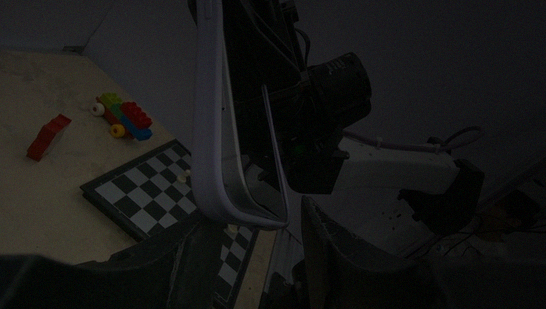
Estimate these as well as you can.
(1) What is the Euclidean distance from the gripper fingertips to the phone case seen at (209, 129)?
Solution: about 2.6 inches
